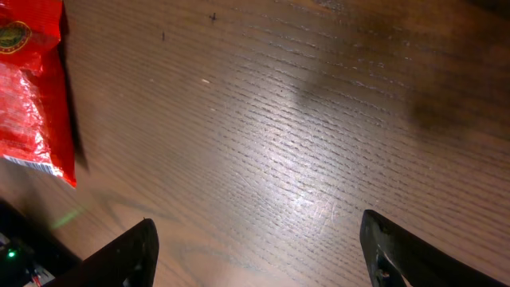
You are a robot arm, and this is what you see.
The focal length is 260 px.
Question: how much do we shift the wrist sideways to center the fingers on the red snack packet
Round it.
Answer: 7 inches left

Question: By how much should the gripper move forward to bring its tips level with the red snack packet? Round it.
Answer: about 5 inches

